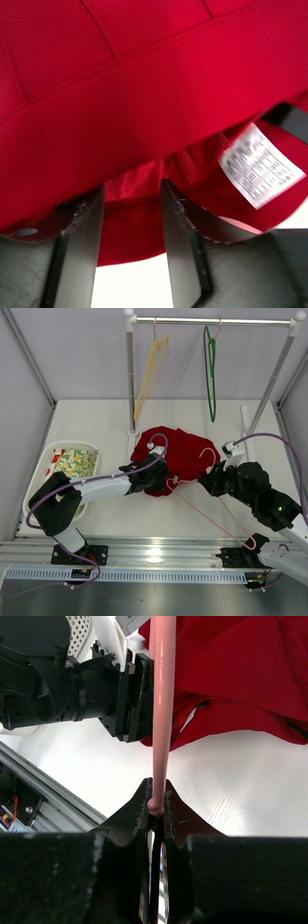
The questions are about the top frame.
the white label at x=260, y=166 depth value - 10.9 centimeters
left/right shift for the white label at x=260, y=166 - 6.0 centimeters right
